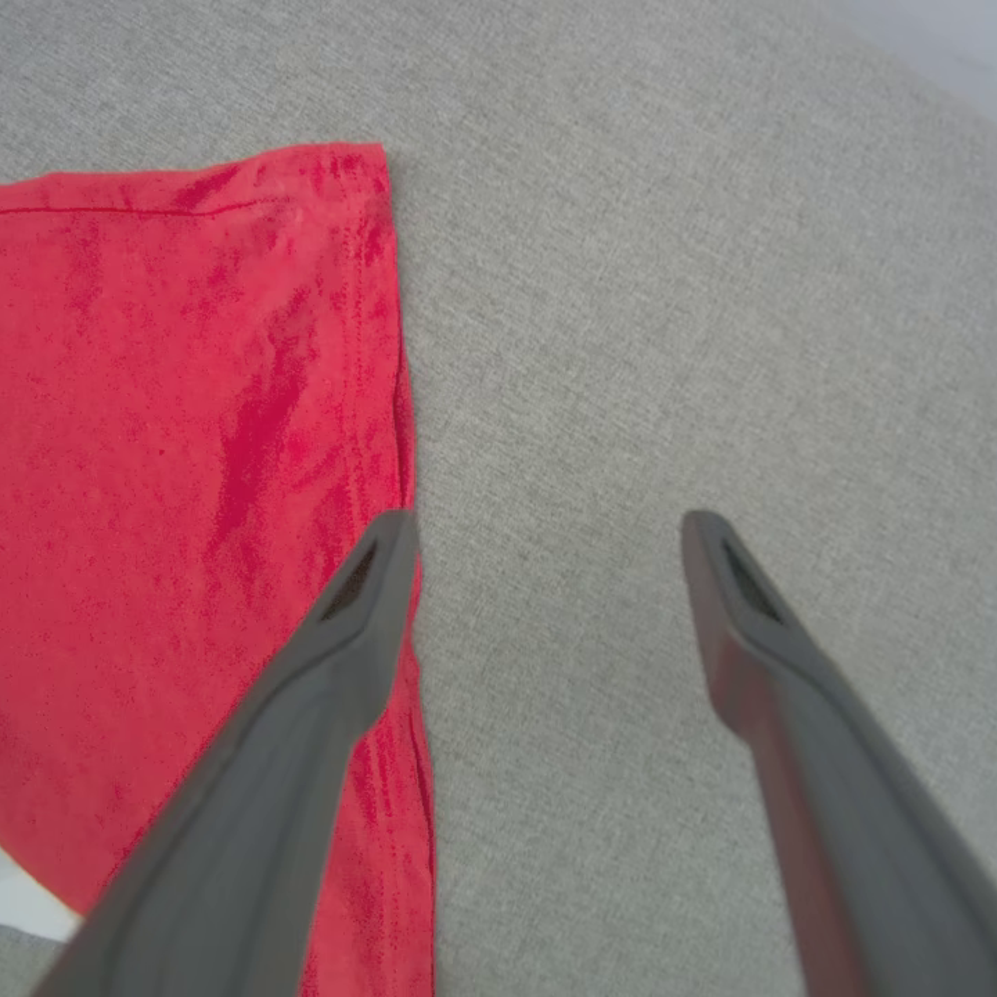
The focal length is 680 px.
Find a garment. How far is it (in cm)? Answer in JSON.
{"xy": [33, 396], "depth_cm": 21.6}
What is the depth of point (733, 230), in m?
0.26
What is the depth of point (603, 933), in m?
0.24
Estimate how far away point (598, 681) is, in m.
0.24
